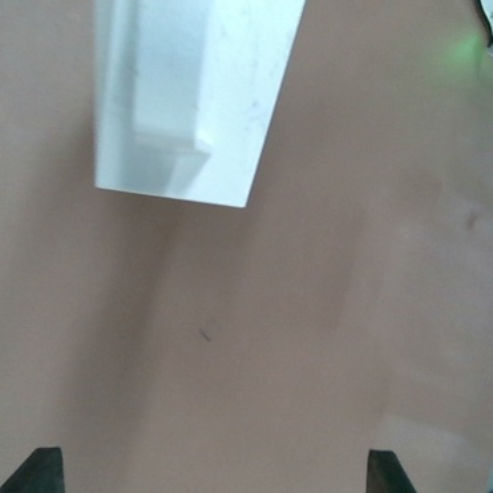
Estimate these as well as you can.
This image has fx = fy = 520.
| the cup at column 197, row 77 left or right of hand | Left |
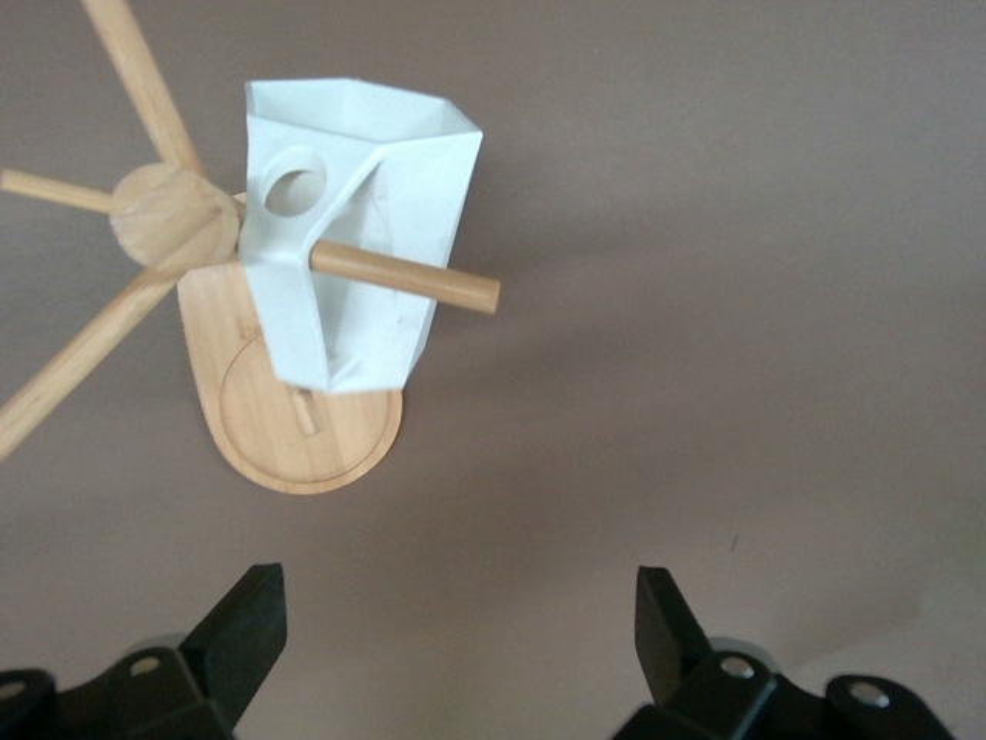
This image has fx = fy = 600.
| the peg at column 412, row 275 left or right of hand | Left |
